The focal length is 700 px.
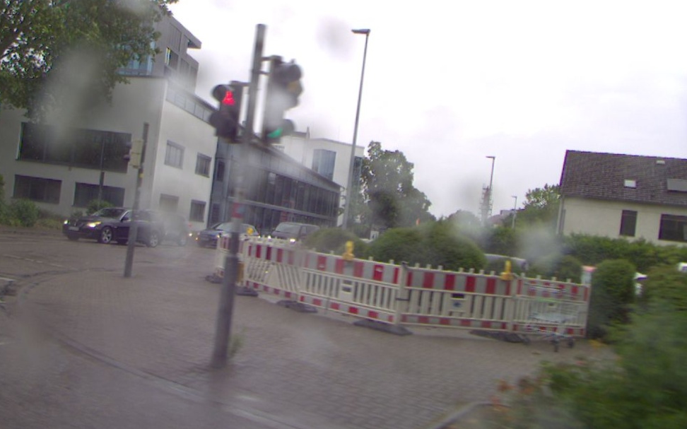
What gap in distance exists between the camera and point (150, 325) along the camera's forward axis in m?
9.19

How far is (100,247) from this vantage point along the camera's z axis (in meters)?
23.4

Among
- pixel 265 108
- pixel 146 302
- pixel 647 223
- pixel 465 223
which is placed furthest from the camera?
pixel 647 223

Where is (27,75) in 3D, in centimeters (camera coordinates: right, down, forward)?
(-1406, -596, 2959)

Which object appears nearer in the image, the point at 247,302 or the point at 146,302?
the point at 146,302

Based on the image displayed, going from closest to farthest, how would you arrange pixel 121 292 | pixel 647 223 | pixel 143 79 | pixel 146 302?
pixel 146 302
pixel 121 292
pixel 143 79
pixel 647 223

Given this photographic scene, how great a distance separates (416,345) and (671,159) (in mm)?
51347

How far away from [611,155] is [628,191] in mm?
6404

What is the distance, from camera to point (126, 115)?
42.8m

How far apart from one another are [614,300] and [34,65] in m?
27.4

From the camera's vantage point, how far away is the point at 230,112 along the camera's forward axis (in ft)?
23.4

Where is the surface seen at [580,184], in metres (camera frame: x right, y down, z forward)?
(16.94, -2.10, 53.28)

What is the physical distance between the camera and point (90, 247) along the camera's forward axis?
23.1 m

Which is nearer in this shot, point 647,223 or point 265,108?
point 265,108

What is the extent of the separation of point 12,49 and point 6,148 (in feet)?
49.3

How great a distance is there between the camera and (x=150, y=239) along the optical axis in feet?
90.6

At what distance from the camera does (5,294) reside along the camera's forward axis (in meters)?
10.4

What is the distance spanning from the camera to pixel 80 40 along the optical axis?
3058 cm

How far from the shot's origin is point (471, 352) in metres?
10.6

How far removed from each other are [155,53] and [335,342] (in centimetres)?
3088

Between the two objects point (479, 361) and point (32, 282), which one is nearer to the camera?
point (479, 361)

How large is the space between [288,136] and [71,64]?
956 inches

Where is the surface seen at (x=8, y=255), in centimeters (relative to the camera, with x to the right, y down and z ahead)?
(-827, 98, 1634)
